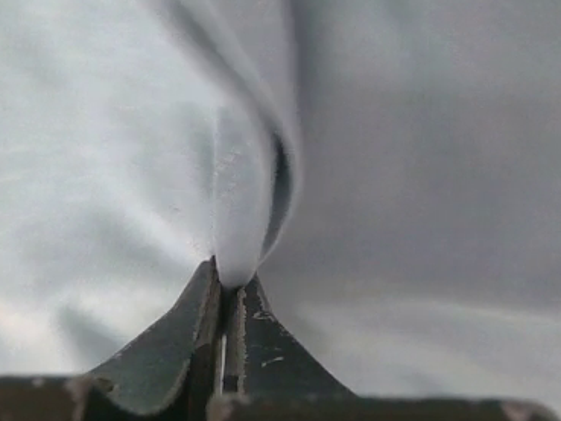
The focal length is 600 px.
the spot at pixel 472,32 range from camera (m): 0.156
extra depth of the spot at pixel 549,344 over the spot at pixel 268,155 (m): 0.028
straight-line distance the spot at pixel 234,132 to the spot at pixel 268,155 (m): 0.012
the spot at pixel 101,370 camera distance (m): 0.083
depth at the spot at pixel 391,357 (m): 0.207
